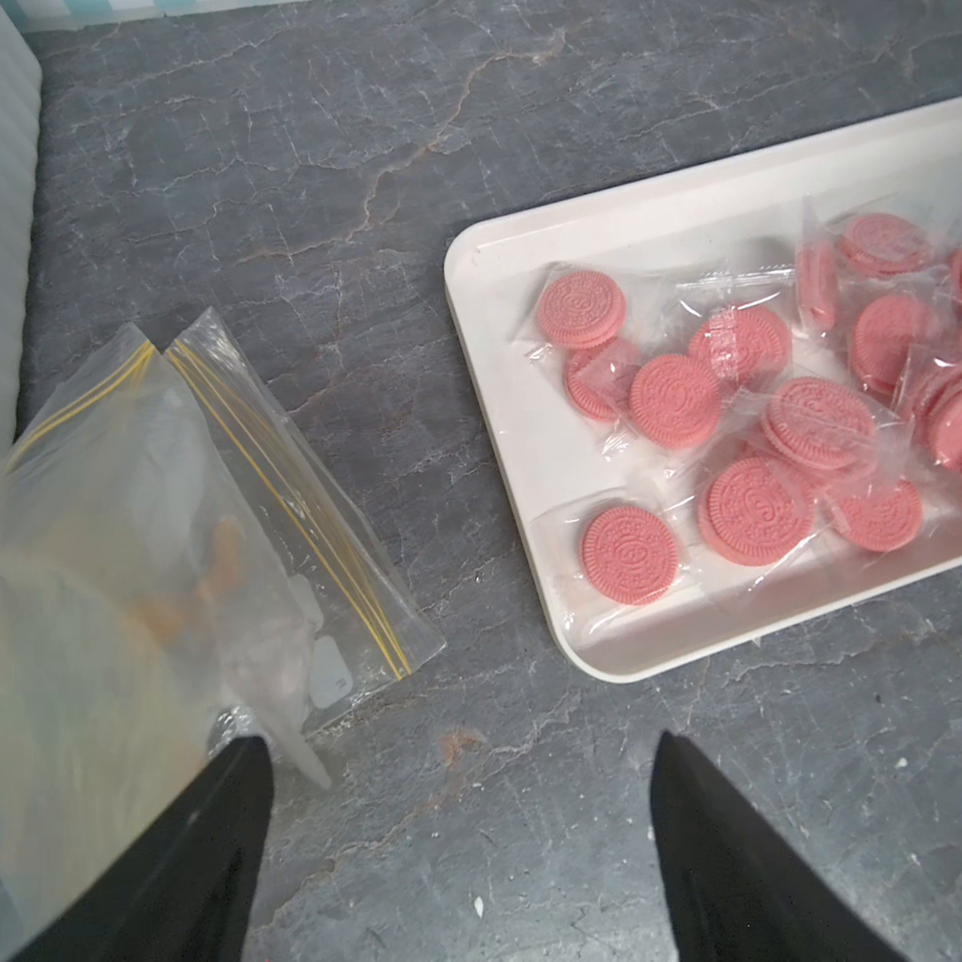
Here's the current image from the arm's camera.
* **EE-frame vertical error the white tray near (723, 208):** 7.2 centimetres up.
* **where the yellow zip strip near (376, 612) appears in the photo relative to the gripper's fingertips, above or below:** Above.
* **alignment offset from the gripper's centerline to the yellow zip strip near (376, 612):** 3.7 centimetres to the left, then 8.4 centimetres down.
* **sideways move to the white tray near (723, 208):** 15.7 centimetres to the right.
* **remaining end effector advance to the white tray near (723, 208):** 28.2 centimetres.
